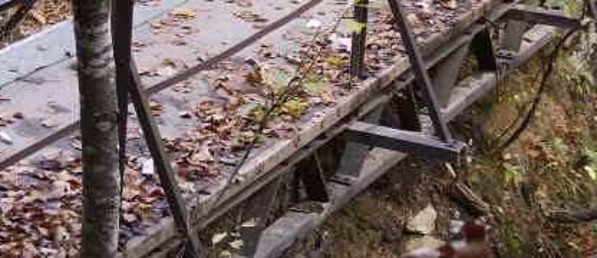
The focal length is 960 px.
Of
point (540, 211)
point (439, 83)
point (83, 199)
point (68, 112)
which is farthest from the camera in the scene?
point (540, 211)

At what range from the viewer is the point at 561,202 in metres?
7.58

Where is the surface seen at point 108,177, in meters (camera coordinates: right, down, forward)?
(-0.67, 0.17, 3.39)

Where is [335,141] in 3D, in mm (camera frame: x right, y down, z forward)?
(231, 77, 6053)

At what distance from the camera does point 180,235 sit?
421cm

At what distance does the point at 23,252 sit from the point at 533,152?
15.9ft

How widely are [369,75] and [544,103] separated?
10.1ft

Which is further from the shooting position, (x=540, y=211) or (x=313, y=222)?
(x=540, y=211)

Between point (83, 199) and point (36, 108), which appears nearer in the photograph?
point (83, 199)

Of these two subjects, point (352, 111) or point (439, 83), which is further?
point (439, 83)

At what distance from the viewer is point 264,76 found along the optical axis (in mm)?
5339

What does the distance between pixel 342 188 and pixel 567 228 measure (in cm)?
261

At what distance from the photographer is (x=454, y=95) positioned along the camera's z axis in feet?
21.0

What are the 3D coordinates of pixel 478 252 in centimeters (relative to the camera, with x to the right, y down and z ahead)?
(35, 24, 187)

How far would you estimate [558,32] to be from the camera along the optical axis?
7888mm

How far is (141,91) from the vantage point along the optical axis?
3.89 metres

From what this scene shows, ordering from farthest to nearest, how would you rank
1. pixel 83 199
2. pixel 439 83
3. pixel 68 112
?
pixel 439 83 > pixel 68 112 > pixel 83 199

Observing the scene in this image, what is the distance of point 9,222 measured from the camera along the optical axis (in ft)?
13.0

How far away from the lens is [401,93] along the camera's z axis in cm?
588

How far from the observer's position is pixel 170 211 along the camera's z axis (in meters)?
4.19

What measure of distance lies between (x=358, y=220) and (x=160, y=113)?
185cm

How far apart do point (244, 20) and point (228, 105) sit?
120cm

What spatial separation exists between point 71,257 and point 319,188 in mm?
1854
